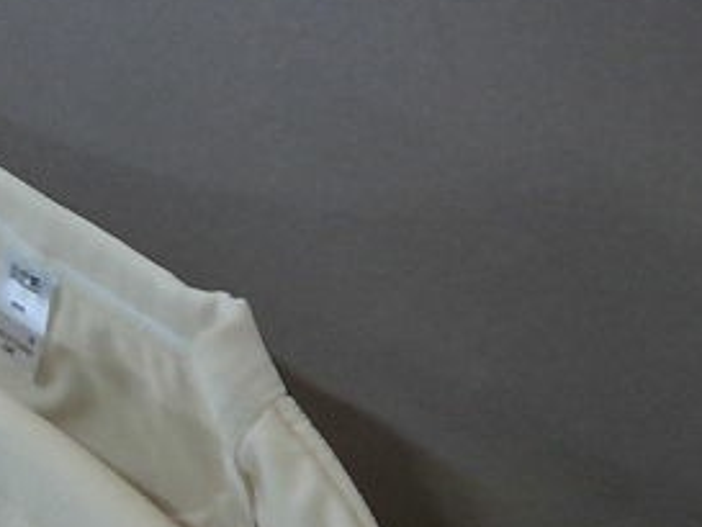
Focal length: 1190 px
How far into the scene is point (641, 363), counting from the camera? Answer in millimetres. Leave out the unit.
247
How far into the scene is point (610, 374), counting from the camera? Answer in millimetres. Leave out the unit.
249
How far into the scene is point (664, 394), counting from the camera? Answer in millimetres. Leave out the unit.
244
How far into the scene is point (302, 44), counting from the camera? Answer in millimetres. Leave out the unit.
286
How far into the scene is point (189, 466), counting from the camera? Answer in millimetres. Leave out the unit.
245
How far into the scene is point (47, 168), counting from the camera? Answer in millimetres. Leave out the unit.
306
